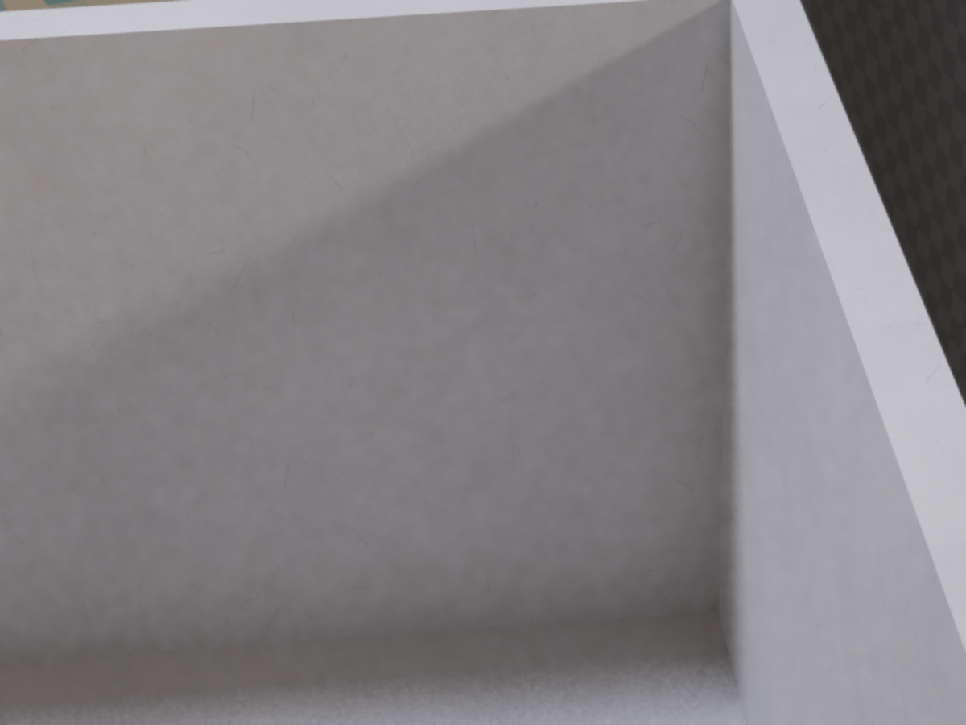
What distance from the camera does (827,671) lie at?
493 mm

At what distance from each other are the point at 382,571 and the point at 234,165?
0.384 ft

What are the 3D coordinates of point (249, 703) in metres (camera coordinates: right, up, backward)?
(-0.056, -0.081, -0.626)

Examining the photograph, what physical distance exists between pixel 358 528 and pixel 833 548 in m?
0.177

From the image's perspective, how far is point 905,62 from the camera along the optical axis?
1.300 meters

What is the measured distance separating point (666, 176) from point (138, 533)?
154mm

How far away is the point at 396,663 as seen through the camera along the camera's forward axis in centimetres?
63.6

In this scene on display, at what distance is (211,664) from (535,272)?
5.14 inches

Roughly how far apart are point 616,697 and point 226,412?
115 millimetres

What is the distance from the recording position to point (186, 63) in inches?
21.95

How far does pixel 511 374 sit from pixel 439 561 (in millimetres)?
56

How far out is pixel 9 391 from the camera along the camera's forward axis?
1.966 ft

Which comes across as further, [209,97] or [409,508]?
[409,508]

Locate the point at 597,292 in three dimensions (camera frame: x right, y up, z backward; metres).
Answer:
(0.026, 0.016, -0.596)

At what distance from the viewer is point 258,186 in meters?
0.575

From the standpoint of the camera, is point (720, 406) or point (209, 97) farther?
point (720, 406)

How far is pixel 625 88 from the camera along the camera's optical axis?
56.8cm

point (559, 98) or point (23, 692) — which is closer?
point (559, 98)

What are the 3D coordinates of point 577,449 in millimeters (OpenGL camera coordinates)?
(22, -21, -620)

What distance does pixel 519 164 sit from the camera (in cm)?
57.7

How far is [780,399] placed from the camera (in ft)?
1.731
